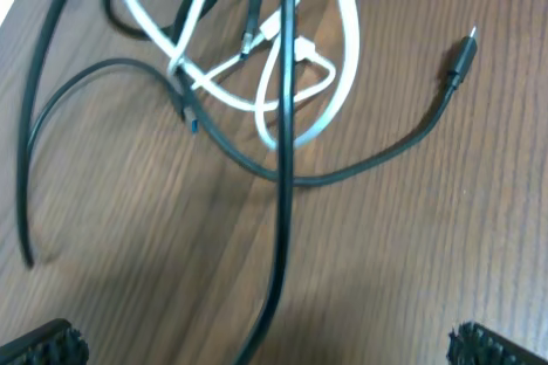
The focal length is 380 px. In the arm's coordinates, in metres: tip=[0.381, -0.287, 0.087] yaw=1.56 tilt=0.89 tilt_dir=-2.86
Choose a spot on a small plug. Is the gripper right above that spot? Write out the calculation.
Small plug: pixel (458, 70)
Going straight down, the gripper lands at: (333, 353)
Offset right in the image ≈ 0.075 m
Offset up in the image ≈ 0.135 m
Image right, in the arm's axes = (cos(yaw), sin(yaw)) = (cos(1.56), sin(1.56)) = (0.011, 1.000)
Image up, in the arm's axes = (-sin(yaw), cos(yaw)) = (-1.000, 0.011)
Move = offset right × image right + offset up × image up = 0.075 × (0.011, 1.000) + 0.135 × (-1.000, 0.011) = (-0.134, 0.076) m
Goal = tip + move = (0.381, -0.287) + (-0.134, 0.076) = (0.247, -0.211) m
Length of the move = √((-0.134)² + 0.076²) = 0.154 m
Lined up (within 0.02 m)? 0.154 ≥ 0.02, so no
